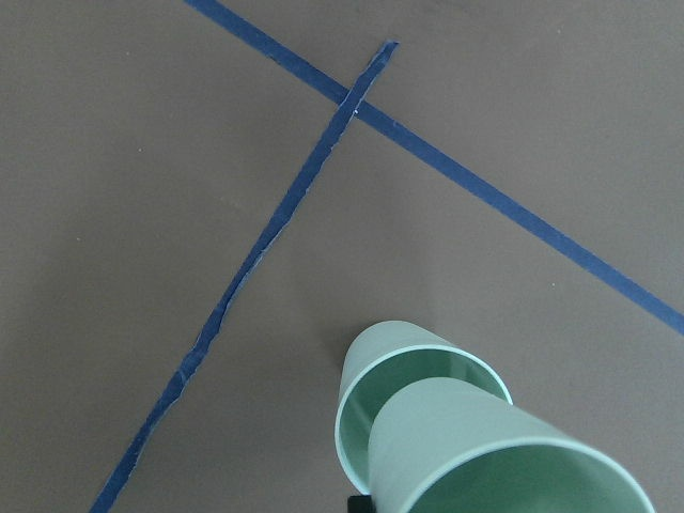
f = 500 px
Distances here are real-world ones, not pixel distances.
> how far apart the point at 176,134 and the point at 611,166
24.3 cm.
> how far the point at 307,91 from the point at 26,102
14.6 cm.
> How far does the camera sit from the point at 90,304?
27.2 cm.
